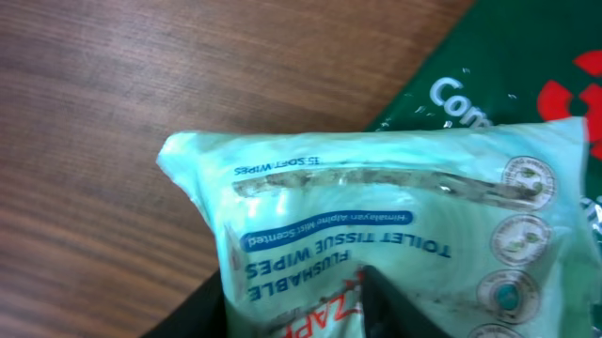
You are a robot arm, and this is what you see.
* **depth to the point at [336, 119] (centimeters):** 11.6
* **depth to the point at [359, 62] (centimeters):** 11.5
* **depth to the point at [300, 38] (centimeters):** 11.6
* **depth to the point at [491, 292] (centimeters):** 8.4
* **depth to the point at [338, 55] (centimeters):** 11.6
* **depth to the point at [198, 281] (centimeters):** 11.7
